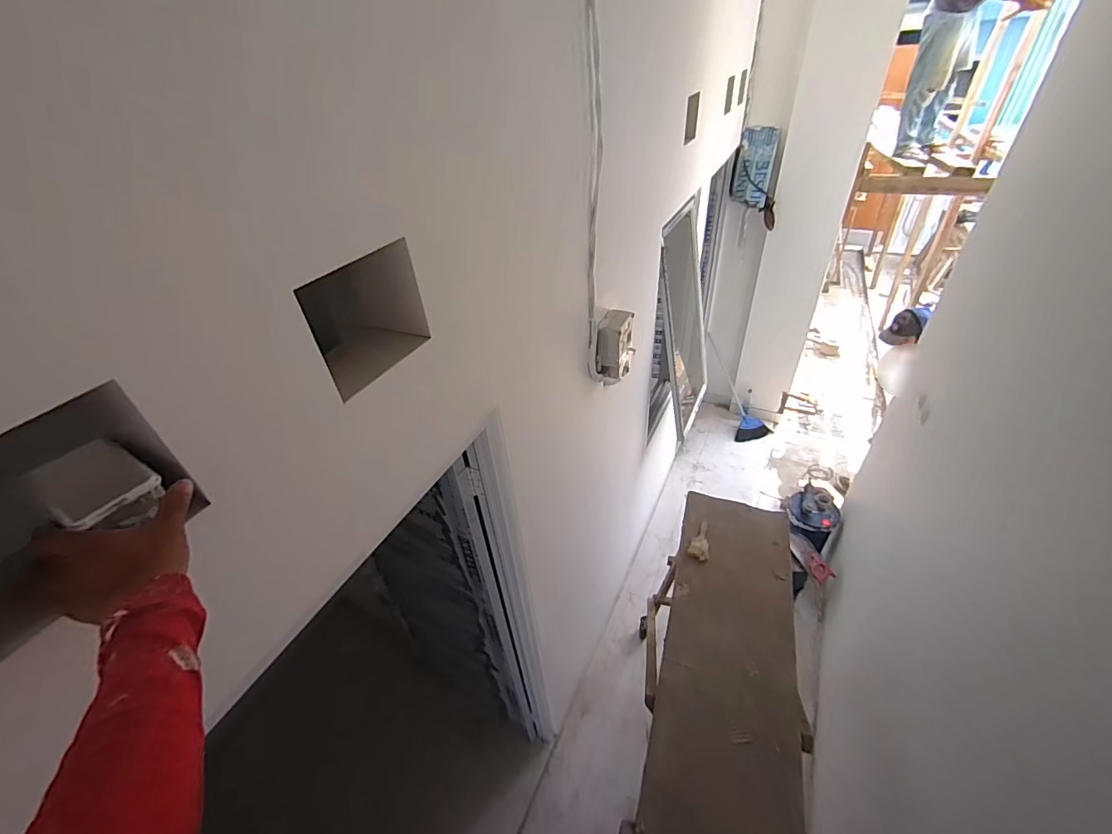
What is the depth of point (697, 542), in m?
1.773
